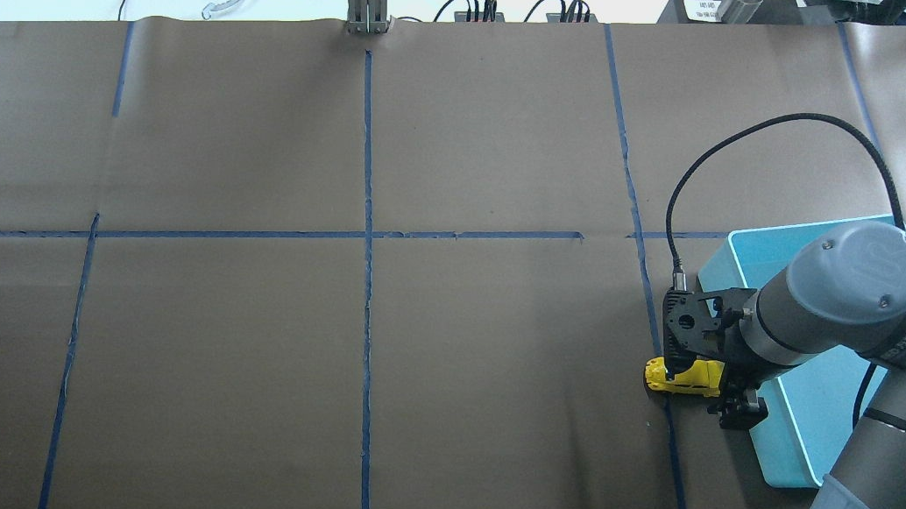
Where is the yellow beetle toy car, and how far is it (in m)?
(702, 378), 0.787 m
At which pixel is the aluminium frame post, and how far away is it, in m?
(366, 12), 0.990 m
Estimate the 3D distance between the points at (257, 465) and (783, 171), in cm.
89.3
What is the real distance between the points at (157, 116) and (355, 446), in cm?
60.5
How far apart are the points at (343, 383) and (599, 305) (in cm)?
37.4
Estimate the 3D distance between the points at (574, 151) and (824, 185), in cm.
38.0
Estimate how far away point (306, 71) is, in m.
1.003
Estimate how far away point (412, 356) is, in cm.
83.2
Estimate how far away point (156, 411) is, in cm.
80.0
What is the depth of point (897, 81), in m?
1.005
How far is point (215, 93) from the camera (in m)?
0.983
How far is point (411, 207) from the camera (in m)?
0.914
